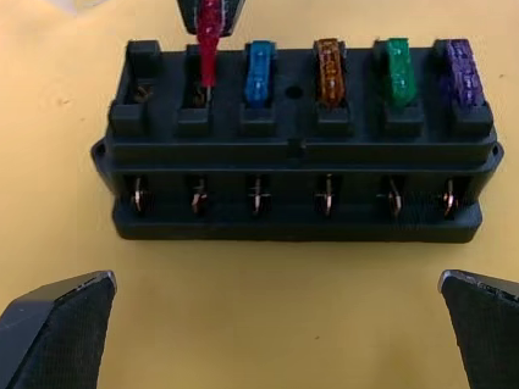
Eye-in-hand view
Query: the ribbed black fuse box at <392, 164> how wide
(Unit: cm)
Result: It measures about 5.1cm.
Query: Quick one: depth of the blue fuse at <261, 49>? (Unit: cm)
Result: Approximately 11.7cm.
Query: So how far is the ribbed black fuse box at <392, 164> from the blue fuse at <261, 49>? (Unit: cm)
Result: Best guess: 4.2cm.
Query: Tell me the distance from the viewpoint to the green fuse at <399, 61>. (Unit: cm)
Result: The depth is 11.2cm.
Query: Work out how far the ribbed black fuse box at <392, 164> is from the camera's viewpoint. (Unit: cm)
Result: Somewhere near 11.1cm.
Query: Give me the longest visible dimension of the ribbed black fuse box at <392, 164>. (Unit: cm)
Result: 9.2cm or so.
